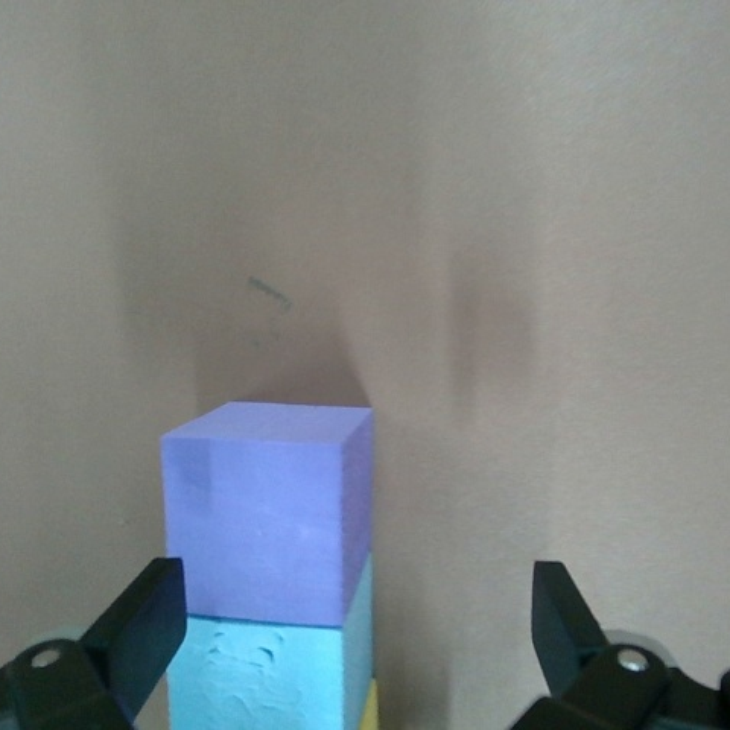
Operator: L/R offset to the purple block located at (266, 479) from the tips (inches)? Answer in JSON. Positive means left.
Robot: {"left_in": 1.1}
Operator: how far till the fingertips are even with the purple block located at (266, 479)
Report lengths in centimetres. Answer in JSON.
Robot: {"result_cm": 1.8}
